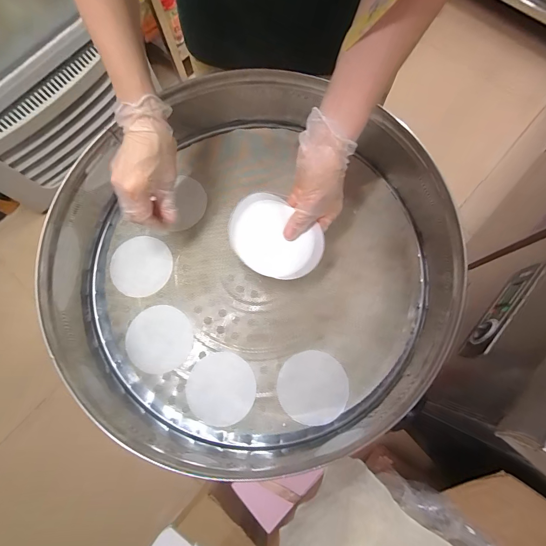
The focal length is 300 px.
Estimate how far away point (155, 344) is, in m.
0.44
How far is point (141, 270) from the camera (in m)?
0.47
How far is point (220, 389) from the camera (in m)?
0.42
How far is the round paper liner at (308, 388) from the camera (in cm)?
41.4
